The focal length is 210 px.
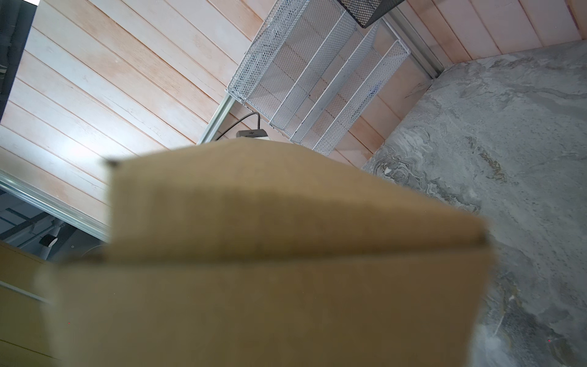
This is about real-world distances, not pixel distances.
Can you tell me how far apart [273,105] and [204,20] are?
10.66 inches

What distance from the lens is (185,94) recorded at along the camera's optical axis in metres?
0.60

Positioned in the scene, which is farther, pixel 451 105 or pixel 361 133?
pixel 361 133

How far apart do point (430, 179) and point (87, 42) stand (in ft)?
2.91

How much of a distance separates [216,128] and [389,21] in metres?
0.54

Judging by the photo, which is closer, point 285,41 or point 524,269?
point 524,269

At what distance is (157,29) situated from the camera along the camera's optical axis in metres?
0.54

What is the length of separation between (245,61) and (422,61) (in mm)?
493

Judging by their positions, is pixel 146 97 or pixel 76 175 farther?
pixel 76 175

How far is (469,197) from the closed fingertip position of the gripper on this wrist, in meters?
0.39

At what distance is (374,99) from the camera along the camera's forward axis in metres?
0.62

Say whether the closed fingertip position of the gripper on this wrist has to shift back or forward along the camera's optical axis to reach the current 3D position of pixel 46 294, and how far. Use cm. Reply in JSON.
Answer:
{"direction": "back", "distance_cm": 5.4}

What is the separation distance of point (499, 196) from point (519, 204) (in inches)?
0.97

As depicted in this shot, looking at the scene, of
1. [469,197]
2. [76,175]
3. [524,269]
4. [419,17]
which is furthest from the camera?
[76,175]

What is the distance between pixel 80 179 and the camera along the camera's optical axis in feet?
2.14

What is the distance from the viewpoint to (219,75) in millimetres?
588

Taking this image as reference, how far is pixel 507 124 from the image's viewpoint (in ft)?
1.12

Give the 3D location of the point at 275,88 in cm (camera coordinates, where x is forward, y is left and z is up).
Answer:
(57.7, 1.7, 24.3)

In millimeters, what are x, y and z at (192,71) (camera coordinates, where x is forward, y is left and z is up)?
(579, 252, 289)

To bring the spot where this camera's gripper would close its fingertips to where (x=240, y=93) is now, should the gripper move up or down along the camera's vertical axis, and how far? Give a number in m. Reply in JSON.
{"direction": "up", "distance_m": 0.263}

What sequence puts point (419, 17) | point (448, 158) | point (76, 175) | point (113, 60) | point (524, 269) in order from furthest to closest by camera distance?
point (76, 175), point (113, 60), point (419, 17), point (448, 158), point (524, 269)

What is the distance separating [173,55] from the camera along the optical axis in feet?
1.85

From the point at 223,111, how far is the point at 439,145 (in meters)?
0.54

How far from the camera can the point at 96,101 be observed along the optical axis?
58.5 centimetres

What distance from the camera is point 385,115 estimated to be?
63.6 centimetres

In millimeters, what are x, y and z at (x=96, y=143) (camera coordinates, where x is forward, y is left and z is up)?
(620, 561, 107)

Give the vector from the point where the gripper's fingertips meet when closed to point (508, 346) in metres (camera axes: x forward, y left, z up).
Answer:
(0.127, -0.245, -0.116)
